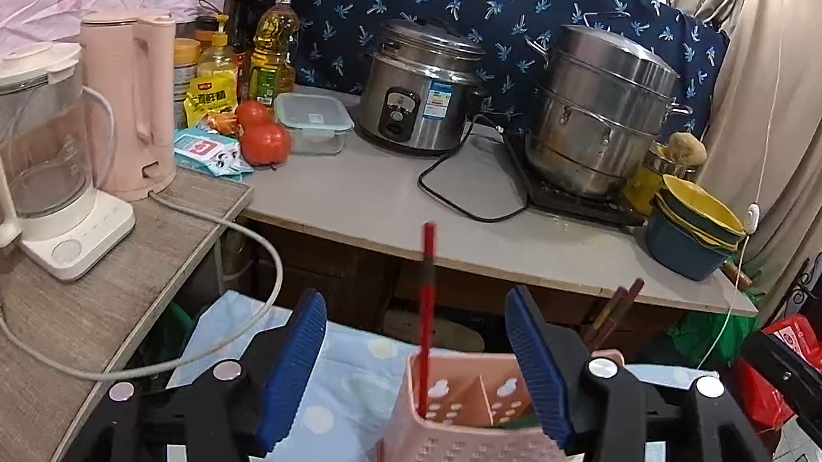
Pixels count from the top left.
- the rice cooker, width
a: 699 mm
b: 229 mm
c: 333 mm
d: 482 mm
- b
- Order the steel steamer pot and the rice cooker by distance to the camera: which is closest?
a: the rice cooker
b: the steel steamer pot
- b
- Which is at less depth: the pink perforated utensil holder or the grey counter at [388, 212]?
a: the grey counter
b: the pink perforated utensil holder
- b
